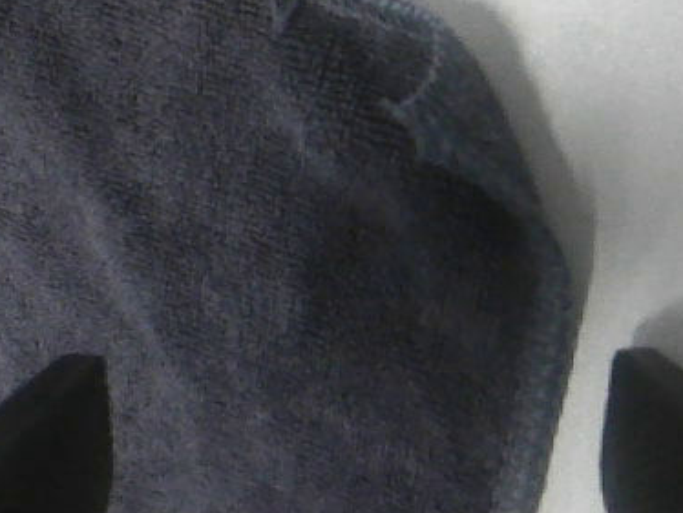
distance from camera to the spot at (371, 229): 14 cm.
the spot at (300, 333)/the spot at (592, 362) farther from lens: The spot at (300, 333).
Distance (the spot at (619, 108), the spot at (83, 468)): 8 cm.
